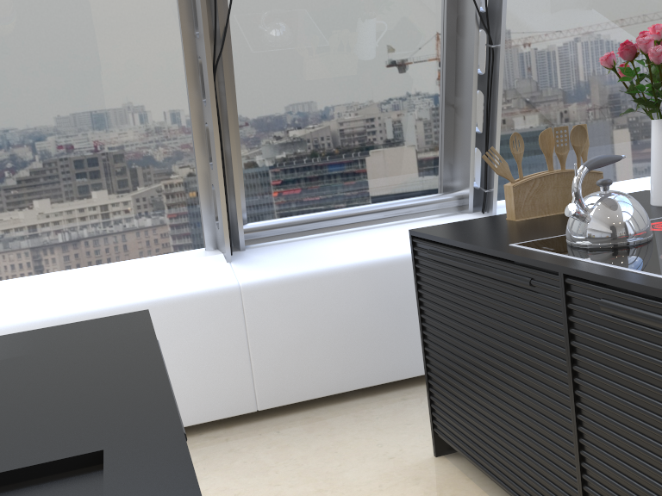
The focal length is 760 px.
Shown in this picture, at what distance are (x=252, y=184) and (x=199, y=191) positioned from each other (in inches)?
10.5

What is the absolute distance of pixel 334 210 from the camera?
12.4 feet

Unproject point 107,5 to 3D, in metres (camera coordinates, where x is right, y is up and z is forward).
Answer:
(-0.95, 1.03, 3.20)

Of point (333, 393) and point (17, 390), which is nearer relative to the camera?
point (17, 390)

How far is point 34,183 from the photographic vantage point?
11.2 feet

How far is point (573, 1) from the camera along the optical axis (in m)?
3.87

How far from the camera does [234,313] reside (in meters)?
3.32

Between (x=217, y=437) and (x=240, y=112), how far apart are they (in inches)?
58.1

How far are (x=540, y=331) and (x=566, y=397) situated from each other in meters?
0.18

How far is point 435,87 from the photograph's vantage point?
3.82m

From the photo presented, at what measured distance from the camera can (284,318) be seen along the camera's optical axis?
3.39 metres

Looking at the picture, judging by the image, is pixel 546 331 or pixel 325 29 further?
pixel 325 29

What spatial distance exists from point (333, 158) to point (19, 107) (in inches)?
57.7

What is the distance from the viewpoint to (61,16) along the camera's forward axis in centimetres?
317

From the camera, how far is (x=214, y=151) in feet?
10.9

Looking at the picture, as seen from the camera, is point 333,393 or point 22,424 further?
point 333,393

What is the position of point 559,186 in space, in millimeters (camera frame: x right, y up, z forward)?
(792, 214, 2657)

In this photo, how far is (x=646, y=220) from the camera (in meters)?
2.02

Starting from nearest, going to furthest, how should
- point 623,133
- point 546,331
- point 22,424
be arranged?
point 22,424 → point 546,331 → point 623,133

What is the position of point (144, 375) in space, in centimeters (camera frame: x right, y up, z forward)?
(-33, -23, 135)

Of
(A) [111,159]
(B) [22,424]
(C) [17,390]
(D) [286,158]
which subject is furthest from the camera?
(D) [286,158]

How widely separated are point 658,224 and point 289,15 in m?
1.95

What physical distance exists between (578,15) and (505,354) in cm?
239
